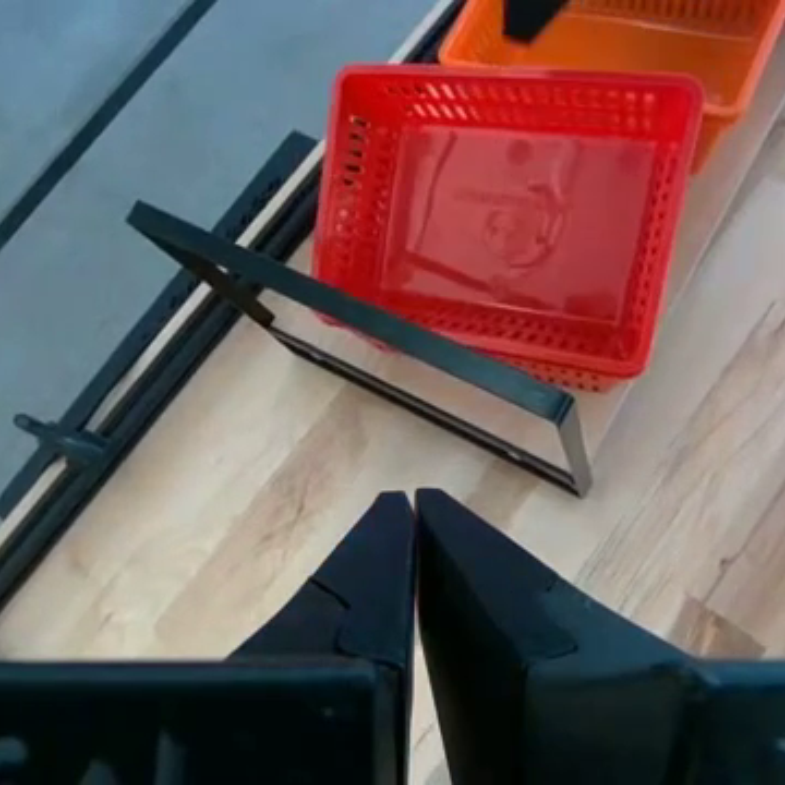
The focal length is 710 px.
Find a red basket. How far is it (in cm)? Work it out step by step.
Location: (506, 173)
Edge pixels: (320, 187), (672, 237)
Apparent size = sqrt((672 - 320)^2 + (237 - 187)^2) = 356 px
Actual size: about 16.0 cm
Depth = focal length * actual size / apparent size = 710 * 16.0 / 356 = 31.9 cm
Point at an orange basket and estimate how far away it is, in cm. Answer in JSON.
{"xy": [707, 40], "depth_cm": 40.7}
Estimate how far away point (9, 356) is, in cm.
170.5
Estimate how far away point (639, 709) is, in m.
0.04
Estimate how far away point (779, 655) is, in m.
0.33
